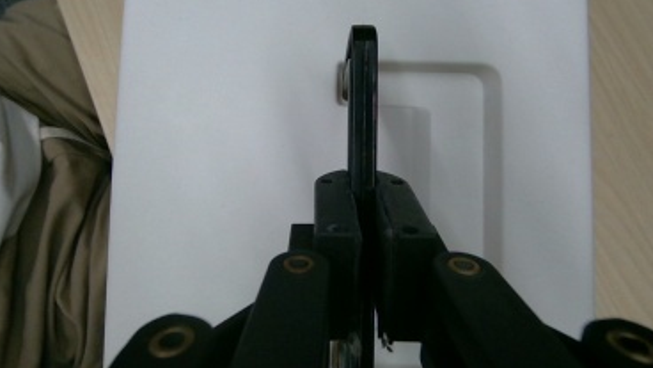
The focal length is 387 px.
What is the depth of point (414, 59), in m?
0.180
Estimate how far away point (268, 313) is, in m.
0.060
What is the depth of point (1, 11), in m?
1.006
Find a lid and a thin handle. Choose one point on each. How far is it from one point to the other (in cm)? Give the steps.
Lid: at (227, 93), depth: about 18.1 cm
Thin handle: at (363, 100), depth: about 9.4 cm
Offset across the image: about 5.7 cm
Depth offset = 18.1 - 9.4 = 8.7 cm
Straight-line distance = sqrt(offset across the image^2 + depth offset^2) = sqrt(5.7^2 + 8.7^2) = 10.4 cm
